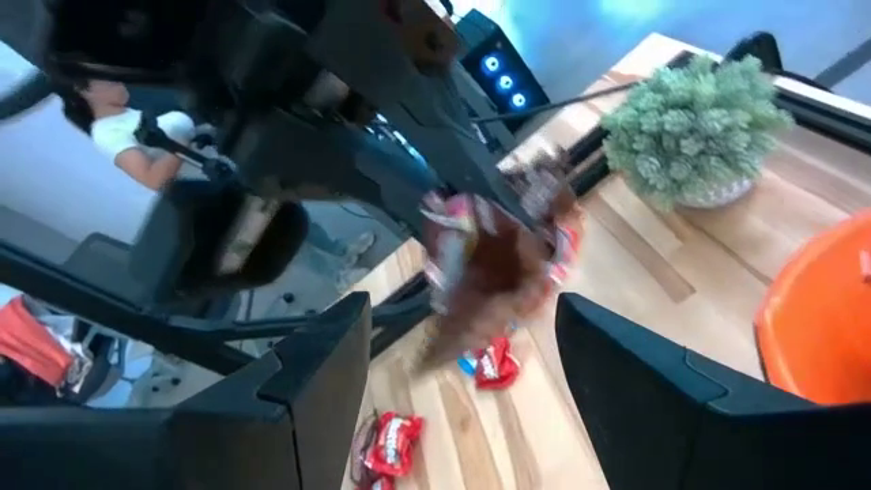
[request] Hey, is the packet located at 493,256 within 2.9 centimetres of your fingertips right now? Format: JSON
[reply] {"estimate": true}
